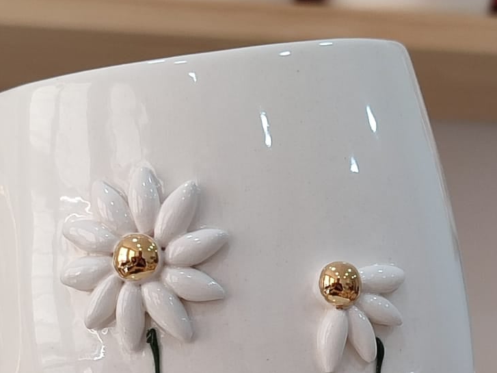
The distance from the camera to the white ceramic mug near (190, 287) is 38 cm.
Measured point to point, the surface at (52, 22) and the white ceramic mug near (190, 287) are 27 cm apart.
Between the white daisy flower near (142, 256) and the surface at (144, 8), the one that comes first in depth is the white daisy flower near (142, 256).
Looking through the camera, the surface at (359, 223) is about 39 cm away.
The segment joining the surface at (144, 8) and the white daisy flower near (142, 256) has a length of 27 cm.
As far as I can tell, the surface at (52, 22) is 62 cm from the camera.
The surface at (359, 223) and the surface at (198, 346) are 4 cm apart.
